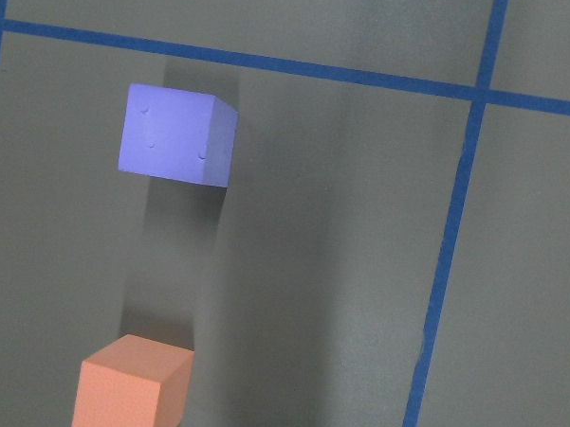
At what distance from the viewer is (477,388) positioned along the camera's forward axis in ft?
1.065

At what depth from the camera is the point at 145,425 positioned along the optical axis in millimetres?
293

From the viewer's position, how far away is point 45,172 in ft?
1.247

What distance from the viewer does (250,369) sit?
0.354 meters

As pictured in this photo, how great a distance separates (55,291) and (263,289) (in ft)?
0.612

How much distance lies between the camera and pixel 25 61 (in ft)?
1.243

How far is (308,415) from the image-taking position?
34.8 cm

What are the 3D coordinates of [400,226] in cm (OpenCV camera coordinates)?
(8.7, 1.0, 32.9)

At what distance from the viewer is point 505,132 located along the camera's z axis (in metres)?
0.313

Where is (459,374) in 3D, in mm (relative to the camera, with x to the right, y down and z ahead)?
(131, 121, 326)

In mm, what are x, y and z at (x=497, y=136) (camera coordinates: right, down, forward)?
(153, -55, 314)

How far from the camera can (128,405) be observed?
0.970ft

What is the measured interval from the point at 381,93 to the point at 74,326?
0.322 m

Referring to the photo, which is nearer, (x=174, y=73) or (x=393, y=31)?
(x=393, y=31)

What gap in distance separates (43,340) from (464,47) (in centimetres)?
42.1

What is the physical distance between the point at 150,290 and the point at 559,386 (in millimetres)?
322

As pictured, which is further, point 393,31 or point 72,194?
point 72,194

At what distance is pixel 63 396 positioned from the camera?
38.7cm

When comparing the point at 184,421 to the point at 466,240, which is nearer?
the point at 466,240

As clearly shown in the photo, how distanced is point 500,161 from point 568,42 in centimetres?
9.3

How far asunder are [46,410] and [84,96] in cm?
28.0
